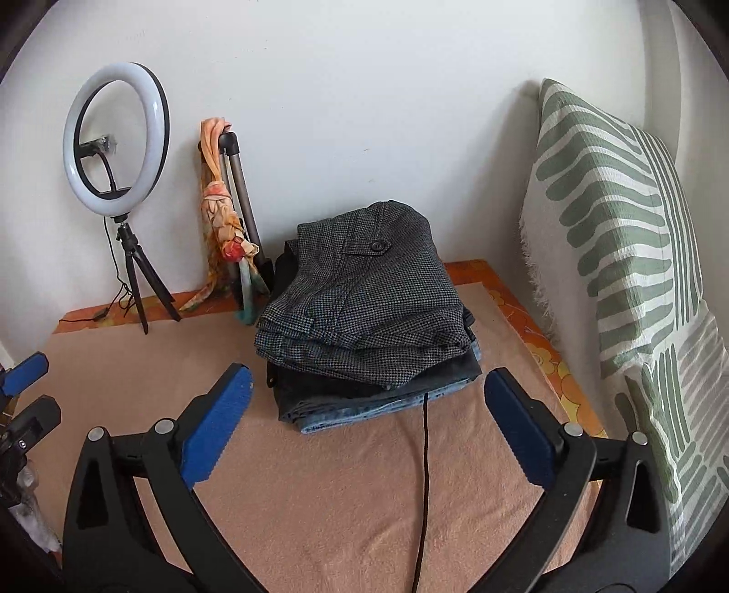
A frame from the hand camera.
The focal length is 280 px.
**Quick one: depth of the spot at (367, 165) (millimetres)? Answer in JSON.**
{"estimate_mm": 437}

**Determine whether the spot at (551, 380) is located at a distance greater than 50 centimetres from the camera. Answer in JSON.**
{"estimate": false}

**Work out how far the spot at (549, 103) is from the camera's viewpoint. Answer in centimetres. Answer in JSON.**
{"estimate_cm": 33.1}

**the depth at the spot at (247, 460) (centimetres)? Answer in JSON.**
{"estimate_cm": 26.1}

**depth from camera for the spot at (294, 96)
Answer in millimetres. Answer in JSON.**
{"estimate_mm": 346}

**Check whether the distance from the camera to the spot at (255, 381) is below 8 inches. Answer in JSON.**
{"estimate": false}

